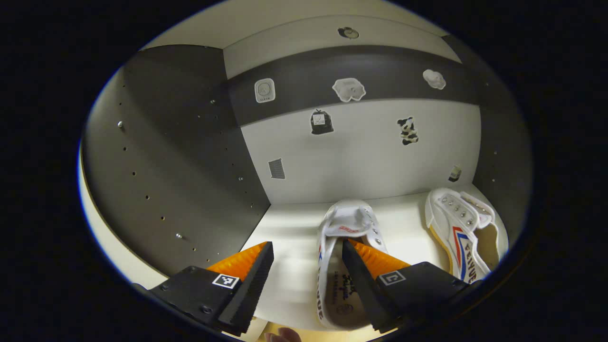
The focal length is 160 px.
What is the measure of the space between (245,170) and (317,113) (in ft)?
0.538

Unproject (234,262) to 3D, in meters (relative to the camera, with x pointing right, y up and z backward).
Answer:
(-0.057, -0.085, -0.096)

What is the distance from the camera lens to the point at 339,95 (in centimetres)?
18.7

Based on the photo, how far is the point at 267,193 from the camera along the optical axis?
1.035 feet

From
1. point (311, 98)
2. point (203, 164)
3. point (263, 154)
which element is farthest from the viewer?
point (263, 154)

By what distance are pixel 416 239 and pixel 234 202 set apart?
0.289m

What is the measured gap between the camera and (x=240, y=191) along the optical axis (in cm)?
23.8

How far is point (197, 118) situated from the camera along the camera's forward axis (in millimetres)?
158

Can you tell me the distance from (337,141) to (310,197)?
0.136 metres

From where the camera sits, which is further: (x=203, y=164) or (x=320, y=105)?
(x=320, y=105)

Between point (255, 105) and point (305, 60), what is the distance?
4.65 inches

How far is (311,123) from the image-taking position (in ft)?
0.721

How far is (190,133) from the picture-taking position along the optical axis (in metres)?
0.149

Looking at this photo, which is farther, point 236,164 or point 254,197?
point 254,197

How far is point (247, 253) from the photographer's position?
11.7cm

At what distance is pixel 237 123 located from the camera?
0.791 ft

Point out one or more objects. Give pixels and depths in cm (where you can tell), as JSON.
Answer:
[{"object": "white cabinet shelf", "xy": [285, 228], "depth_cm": 25.6}, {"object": "dark side panel", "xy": [175, 171], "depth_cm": 12.7}, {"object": "white shoe", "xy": [349, 221]}]

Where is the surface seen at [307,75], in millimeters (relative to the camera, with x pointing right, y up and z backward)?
(5, 161, -180)
